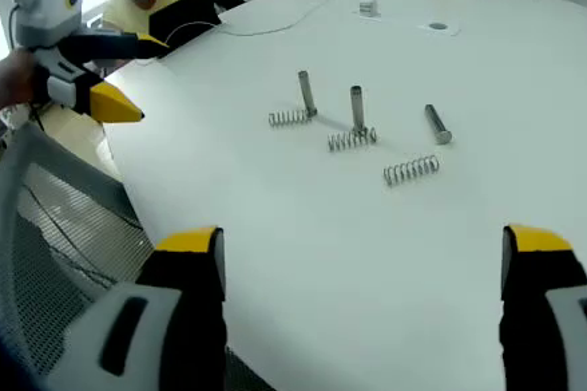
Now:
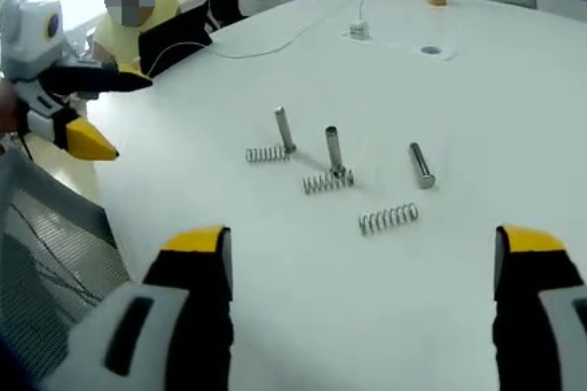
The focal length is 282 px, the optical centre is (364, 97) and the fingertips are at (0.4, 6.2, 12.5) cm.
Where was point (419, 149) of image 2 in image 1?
[434, 110]
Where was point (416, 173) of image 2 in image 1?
[433, 131]
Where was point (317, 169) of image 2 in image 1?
[339, 129]
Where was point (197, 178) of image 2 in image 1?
[218, 145]
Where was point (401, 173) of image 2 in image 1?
[419, 131]
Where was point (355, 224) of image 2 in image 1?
[379, 175]
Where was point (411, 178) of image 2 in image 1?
[429, 135]
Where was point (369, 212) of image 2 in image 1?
[393, 163]
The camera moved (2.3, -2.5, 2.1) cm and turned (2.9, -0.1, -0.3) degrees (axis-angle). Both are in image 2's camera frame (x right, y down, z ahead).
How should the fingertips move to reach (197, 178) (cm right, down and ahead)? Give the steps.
In image 1: (218, 145)
Lens distortion: too large to triangulate
Depth by eye ≈ 28.5 cm
Right of the camera ≈ -20.0 cm
Down from the camera ≈ 9.7 cm
Offset = (right, down, depth) - fingertips = (-20.0, 9.7, 28.5) - (0.4, 6.2, 12.5) = (-20.4, 3.5, 16.0) cm
Between the fingers? no
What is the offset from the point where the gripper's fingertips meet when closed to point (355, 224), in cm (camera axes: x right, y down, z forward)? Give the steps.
In image 1: (379, 175)
Lens distortion: too large to triangulate
Depth by eye ≈ 23.5 cm
Right of the camera ≈ -0.8 cm
Down from the camera ≈ 11.3 cm
Offset = (right, down, depth) - fingertips = (-0.8, 11.3, 23.5) - (0.4, 6.2, 12.5) = (-1.2, 5.1, 11.0) cm
Between the fingers? no
